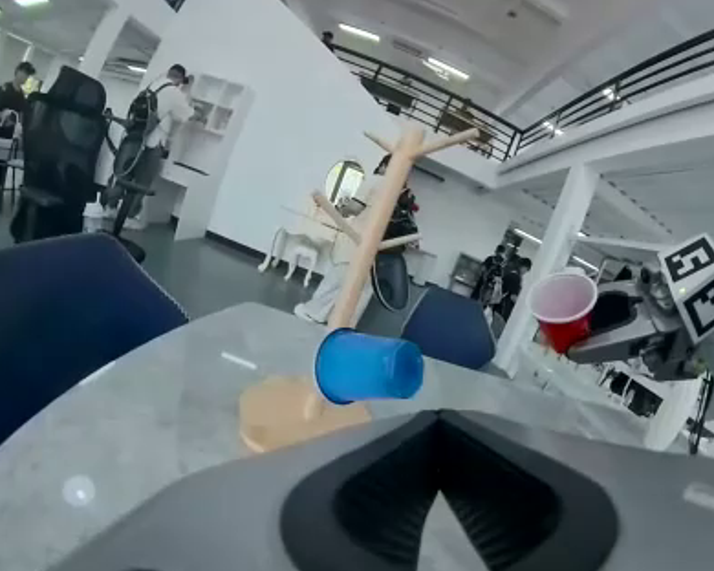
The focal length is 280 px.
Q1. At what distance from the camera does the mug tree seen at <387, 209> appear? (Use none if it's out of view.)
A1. 25cm

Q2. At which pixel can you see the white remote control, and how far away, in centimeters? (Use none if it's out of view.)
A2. none

